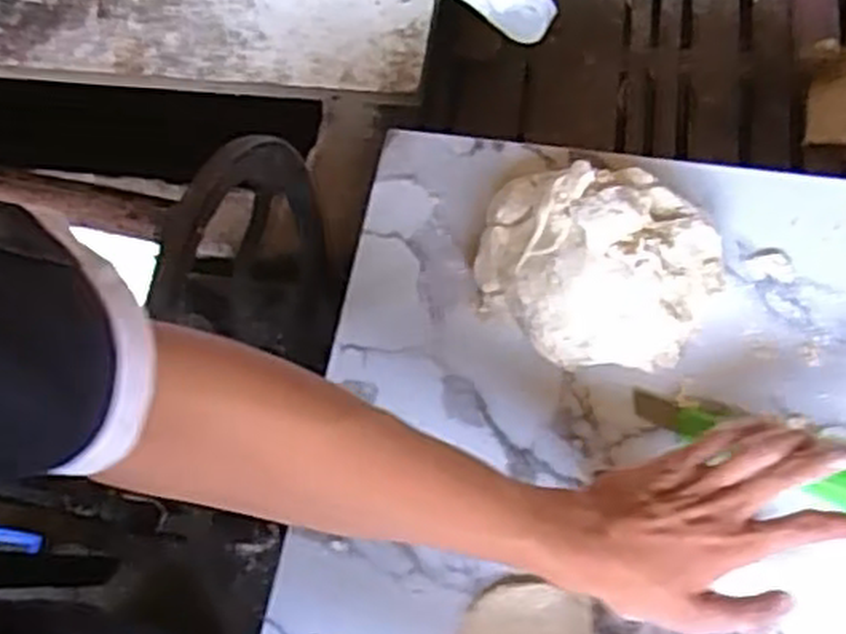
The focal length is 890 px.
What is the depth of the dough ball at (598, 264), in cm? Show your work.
Opposite edges: (472, 264), (725, 264)
Real size ~ 16.5 cm
Size in the image = 725 - 472 = 253 px
Distance from the camera = focal length * real size / size in the image = 890 * 16.5 / 253 = 58.0 cm
